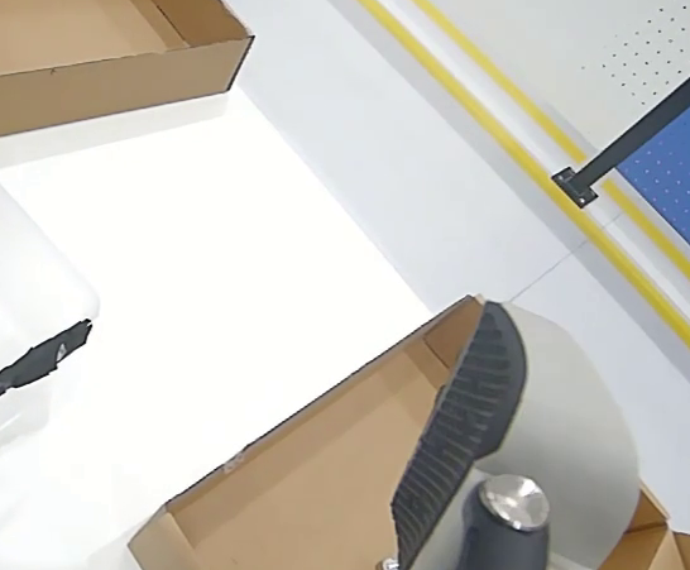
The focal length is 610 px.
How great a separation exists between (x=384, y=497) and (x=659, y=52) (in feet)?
5.883

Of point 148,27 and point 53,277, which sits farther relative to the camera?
point 148,27

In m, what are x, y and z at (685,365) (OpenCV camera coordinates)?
(0.906, 0.228, 1.913)

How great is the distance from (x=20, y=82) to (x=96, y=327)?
206 millimetres

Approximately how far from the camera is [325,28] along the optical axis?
1884mm

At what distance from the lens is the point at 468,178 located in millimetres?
1846

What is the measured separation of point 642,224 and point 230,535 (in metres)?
1.917

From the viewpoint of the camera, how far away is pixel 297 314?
1.638ft

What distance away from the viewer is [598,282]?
1.910 meters

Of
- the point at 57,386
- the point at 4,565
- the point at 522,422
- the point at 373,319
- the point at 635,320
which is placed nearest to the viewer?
the point at 522,422

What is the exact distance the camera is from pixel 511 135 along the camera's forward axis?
199.5 centimetres

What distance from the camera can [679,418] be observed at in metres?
1.784

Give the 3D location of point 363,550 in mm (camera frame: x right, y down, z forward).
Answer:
(9, 177, 417)

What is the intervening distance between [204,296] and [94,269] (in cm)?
8.6

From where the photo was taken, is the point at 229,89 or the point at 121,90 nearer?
the point at 121,90

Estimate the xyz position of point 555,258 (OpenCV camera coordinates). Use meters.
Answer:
(0.558, -0.064, 1.865)

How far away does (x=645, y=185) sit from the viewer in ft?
6.483

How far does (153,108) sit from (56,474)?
0.350 metres

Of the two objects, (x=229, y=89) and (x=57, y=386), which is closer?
(x=57, y=386)

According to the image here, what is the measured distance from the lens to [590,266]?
6.318 feet

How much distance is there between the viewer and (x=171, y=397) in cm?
39.9

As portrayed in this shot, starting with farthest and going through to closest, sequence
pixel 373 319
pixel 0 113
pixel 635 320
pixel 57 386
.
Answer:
pixel 635 320 > pixel 373 319 > pixel 0 113 > pixel 57 386

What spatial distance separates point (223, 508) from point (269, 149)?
1.137 feet
